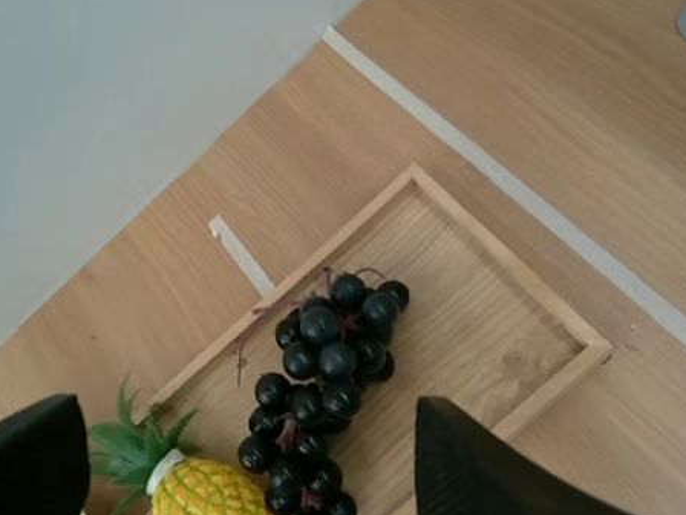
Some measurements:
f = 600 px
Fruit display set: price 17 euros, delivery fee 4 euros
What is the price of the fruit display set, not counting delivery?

The fruit display set costs 17 euros.

Let me know how far beyond the grapes at (322, 399) the point at (293, 215) sits along the viewing direction. Use cm.

11.9 cm

Is the point at (293, 359) nearer to the point the photo was taken from than the point at (189, 376)? (Y/N)

Y

what is distance of the point at (48, 186) to the camera
Use cm.

40.1 cm

Can you tell how far the point at (320, 307) is from the camera? Use cm.

32.5 cm

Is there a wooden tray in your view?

Yes, there is a wooden tray in view.

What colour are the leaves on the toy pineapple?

Green

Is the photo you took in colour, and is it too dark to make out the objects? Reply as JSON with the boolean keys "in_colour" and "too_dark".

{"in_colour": true, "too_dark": false}

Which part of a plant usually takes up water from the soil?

The roots

